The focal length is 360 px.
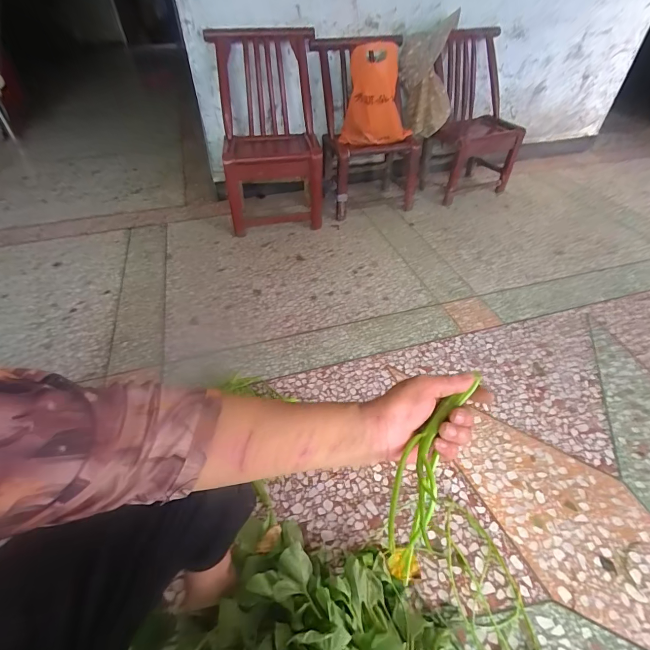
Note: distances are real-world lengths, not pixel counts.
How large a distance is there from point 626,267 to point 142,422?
170.4 cm

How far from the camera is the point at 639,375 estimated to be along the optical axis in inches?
38.73

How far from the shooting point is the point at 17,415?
0.220m

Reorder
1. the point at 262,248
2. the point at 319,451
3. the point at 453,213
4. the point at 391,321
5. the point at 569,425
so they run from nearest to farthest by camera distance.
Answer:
the point at 319,451 < the point at 569,425 < the point at 391,321 < the point at 262,248 < the point at 453,213

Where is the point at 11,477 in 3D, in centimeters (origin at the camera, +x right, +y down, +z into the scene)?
(-18.3, 8.9, 20.9)

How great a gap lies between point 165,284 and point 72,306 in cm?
30.1

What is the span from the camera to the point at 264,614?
0.550m

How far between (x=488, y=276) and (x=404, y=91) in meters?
1.044

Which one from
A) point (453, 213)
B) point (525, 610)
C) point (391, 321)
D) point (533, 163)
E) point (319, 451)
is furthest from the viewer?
point (533, 163)

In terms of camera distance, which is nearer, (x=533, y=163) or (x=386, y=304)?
(x=386, y=304)

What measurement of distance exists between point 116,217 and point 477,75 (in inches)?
72.31

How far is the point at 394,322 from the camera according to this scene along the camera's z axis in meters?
1.137

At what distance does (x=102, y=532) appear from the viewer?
0.334 meters

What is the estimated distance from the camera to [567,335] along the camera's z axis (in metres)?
1.096

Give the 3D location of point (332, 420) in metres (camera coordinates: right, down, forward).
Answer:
(0.007, 0.087, 0.325)

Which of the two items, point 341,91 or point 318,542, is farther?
point 341,91

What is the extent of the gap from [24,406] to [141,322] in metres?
1.017

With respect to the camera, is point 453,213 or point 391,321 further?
point 453,213

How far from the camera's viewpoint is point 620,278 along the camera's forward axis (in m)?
1.315

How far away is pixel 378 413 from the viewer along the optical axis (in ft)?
1.062

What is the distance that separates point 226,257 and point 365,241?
0.573 meters

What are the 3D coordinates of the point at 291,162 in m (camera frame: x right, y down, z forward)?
(-0.129, -0.628, 1.384)

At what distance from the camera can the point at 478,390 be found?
0.366 m
